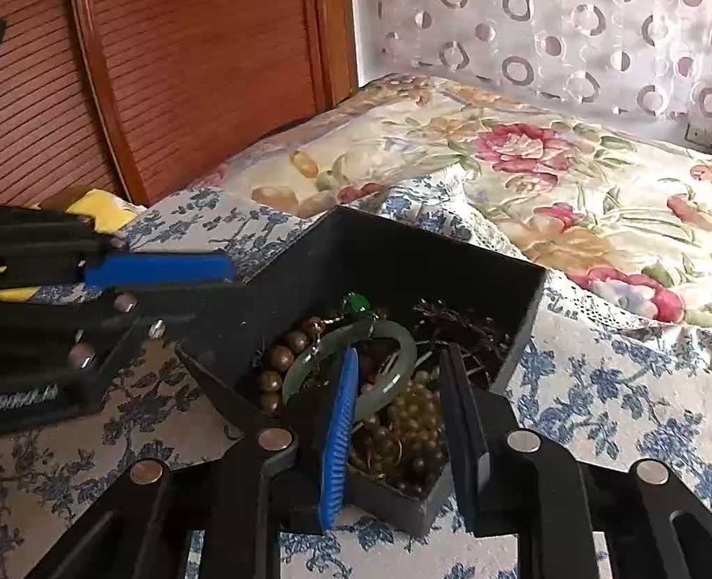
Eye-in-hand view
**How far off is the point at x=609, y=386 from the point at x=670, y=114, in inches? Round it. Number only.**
75

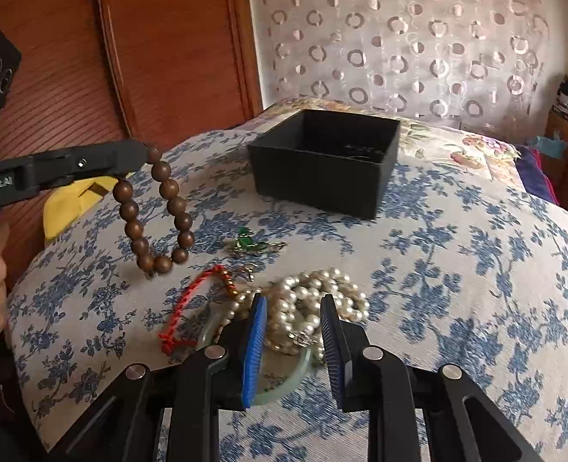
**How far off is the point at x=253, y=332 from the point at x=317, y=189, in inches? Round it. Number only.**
7

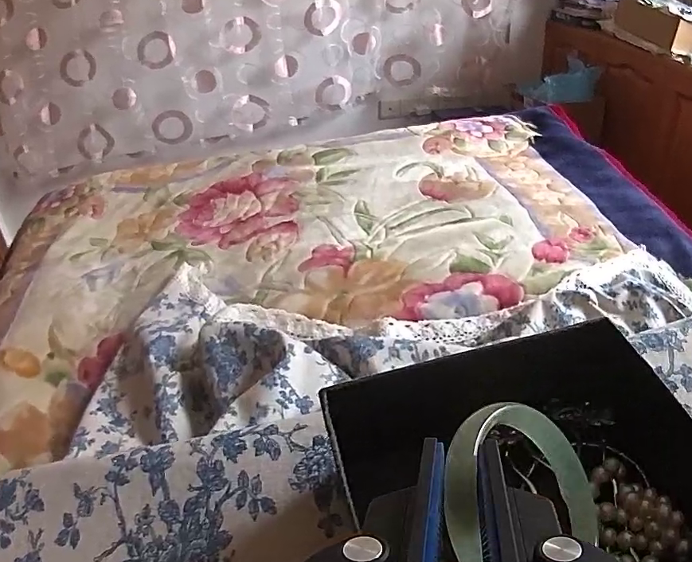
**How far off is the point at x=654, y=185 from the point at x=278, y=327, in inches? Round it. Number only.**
58

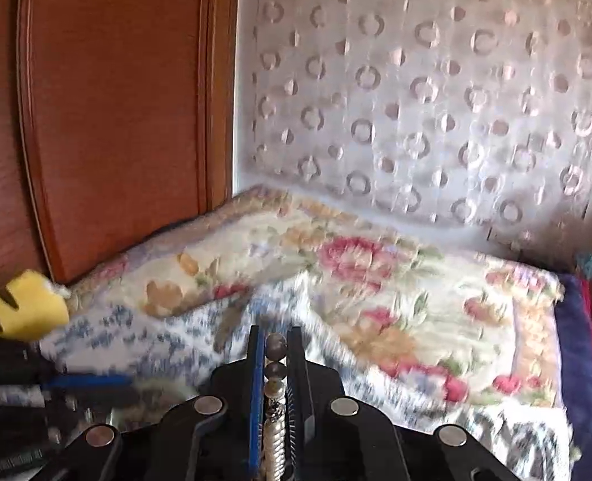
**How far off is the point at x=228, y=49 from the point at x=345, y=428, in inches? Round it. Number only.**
92

